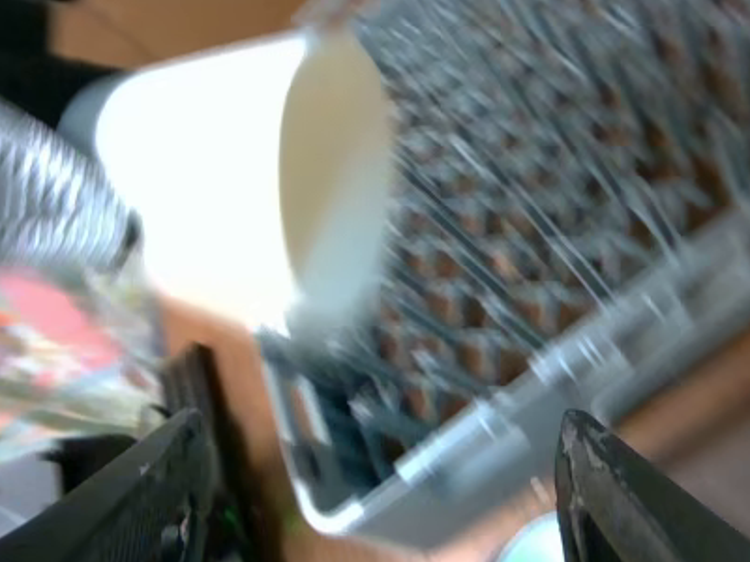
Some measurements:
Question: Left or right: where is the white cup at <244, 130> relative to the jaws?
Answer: left

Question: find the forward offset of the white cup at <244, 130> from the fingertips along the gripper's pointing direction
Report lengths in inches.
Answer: 2.3

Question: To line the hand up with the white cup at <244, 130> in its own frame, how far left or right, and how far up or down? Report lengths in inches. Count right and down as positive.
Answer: (-1.1, -1.5)

